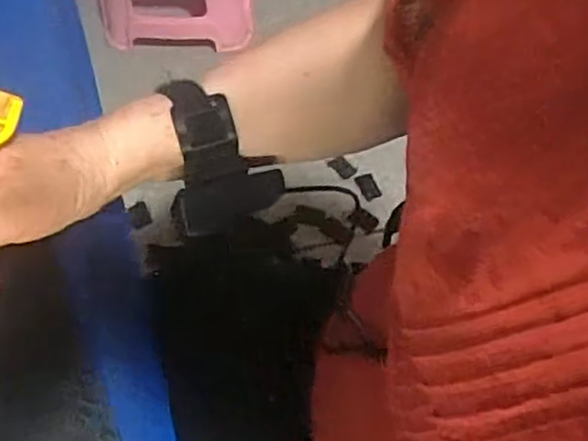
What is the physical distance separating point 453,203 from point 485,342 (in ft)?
0.170

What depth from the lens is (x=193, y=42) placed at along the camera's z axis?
4.621 ft

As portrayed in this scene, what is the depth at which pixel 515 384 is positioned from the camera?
0.861ft

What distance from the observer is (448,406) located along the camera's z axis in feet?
0.910

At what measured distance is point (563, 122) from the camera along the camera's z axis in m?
0.248

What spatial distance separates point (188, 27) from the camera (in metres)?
1.379

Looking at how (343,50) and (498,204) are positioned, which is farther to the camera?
(343,50)

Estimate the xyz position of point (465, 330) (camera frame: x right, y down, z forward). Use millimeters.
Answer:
(63, 39, 273)

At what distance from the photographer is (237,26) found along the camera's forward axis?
1.416m

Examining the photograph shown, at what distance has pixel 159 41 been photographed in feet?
4.606

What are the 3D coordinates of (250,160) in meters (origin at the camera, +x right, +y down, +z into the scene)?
(-0.028, -0.039, 0.453)

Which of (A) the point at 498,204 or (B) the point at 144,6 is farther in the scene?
(B) the point at 144,6

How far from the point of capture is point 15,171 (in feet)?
1.246

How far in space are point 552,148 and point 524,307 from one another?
0.184 ft

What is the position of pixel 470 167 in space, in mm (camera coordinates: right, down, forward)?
(66, -20, 271)

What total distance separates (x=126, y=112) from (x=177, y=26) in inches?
39.94

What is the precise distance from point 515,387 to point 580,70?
0.369ft

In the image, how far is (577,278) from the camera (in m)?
0.246

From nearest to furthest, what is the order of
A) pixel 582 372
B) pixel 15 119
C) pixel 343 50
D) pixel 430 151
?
pixel 582 372
pixel 430 151
pixel 15 119
pixel 343 50

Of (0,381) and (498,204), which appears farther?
(0,381)

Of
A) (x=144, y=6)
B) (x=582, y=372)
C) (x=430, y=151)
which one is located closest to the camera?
(x=582, y=372)

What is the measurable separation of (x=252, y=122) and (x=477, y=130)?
0.196 metres
